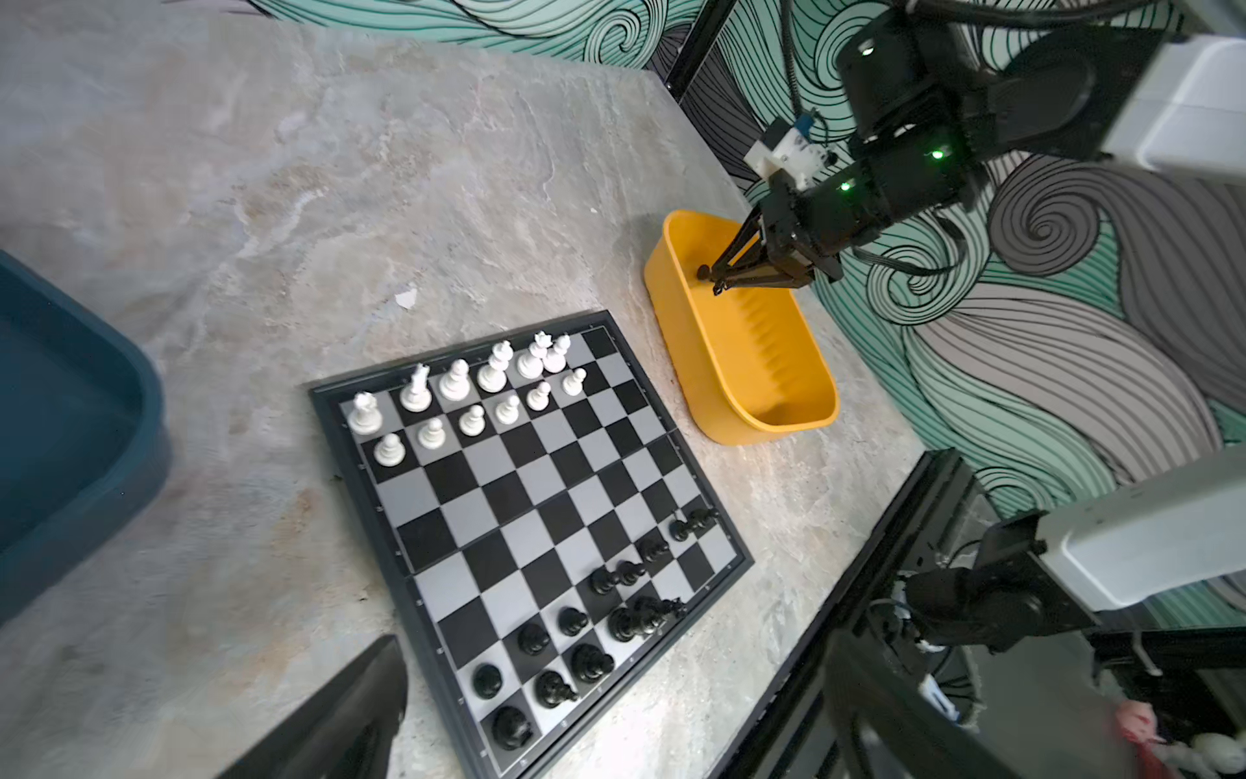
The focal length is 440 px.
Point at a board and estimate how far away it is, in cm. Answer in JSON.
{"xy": [500, 515], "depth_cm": 29.1}
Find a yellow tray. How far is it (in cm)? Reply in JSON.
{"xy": [750, 369], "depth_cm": 51.1}
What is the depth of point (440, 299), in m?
0.365
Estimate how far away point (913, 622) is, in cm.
42.4
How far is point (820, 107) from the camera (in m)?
0.656
